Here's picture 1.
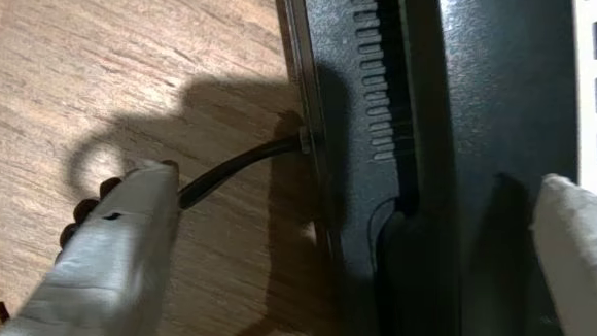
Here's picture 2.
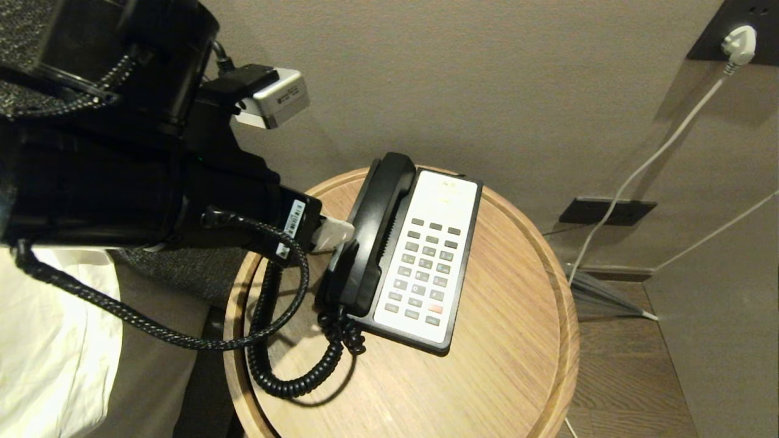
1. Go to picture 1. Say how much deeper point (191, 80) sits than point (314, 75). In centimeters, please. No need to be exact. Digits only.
5
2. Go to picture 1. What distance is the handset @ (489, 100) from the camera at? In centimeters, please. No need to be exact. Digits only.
15
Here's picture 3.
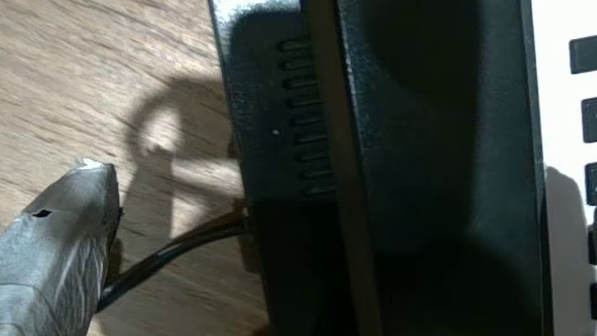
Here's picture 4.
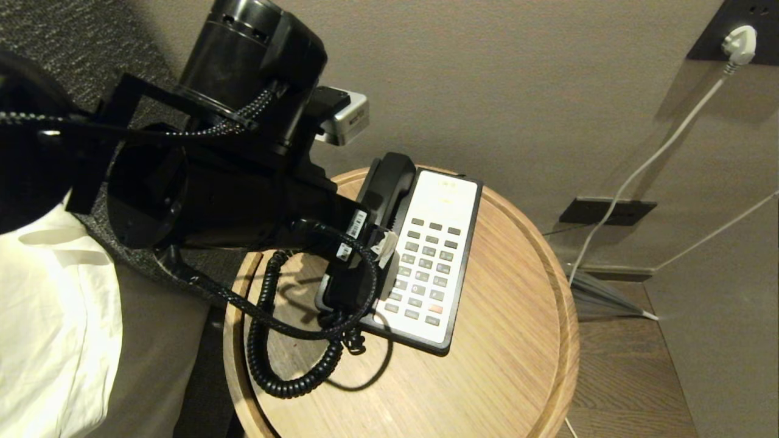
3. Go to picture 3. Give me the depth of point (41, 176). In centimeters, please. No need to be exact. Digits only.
19
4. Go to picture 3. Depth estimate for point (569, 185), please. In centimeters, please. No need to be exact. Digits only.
15
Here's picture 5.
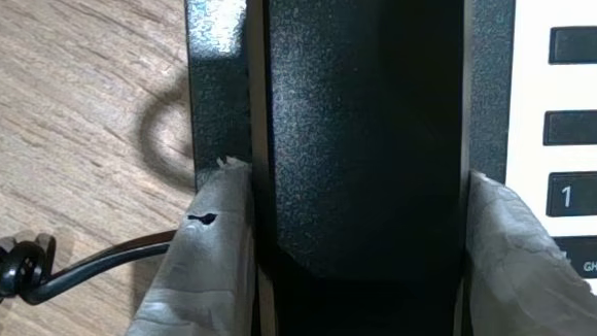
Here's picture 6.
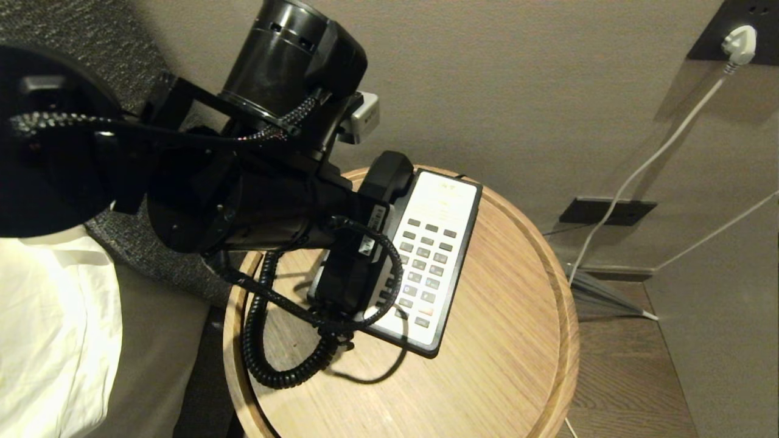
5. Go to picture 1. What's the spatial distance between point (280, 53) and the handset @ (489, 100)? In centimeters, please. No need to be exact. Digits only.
8
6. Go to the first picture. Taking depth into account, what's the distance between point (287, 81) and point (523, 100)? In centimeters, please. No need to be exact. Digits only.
8
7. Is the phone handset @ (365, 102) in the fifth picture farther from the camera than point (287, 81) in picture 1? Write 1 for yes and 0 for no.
0
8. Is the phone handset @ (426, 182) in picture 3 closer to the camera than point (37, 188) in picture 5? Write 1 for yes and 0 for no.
1
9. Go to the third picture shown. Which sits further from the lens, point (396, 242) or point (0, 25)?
point (0, 25)
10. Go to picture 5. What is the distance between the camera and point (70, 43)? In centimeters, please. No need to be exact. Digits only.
19
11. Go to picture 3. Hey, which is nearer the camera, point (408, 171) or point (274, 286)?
point (408, 171)
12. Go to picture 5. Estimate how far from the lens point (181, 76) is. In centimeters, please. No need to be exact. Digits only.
19
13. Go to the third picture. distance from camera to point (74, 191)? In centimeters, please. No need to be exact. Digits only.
12
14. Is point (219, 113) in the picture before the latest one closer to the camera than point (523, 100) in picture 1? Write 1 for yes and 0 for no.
1
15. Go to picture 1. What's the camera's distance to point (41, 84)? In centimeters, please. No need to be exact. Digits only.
21
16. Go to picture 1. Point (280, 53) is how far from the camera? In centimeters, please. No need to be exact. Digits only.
22
